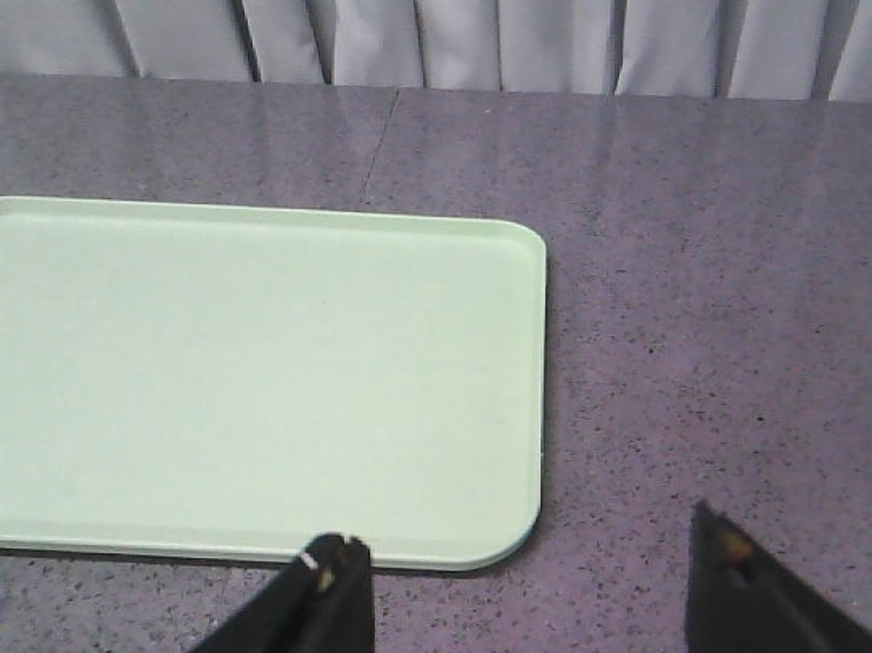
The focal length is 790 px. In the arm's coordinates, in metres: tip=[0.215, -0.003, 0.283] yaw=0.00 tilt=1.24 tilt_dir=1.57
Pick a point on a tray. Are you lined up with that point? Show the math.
Tray: at (234, 381)
Going straight down, the gripper lands: below the image
Offset right in the image ≈ -0.144 m
Offset up in the image ≈ 0.232 m
Image right, in the arm's axes = (cos(yaw), sin(yaw)) = (cos(0.00), sin(0.00)) = (1.000, 0.000)
Image up, in the arm's axes = (-sin(yaw), cos(yaw)) = (0.000, 1.000)
Move = offset right * image right + offset up * image up = -0.144 * (1.000, 0.000) + 0.232 * (0.000, 1.000) = (-0.144, 0.232) m
New position = tip + move = (0.215, -0.003) + (-0.144, 0.232) = (0.071, 0.229) m
Distance to move = sqrt((-0.144)^2 + 0.232^2) = 0.273 m
Lined up (within 0.02 m)? 0.273 >= 0.02, so no
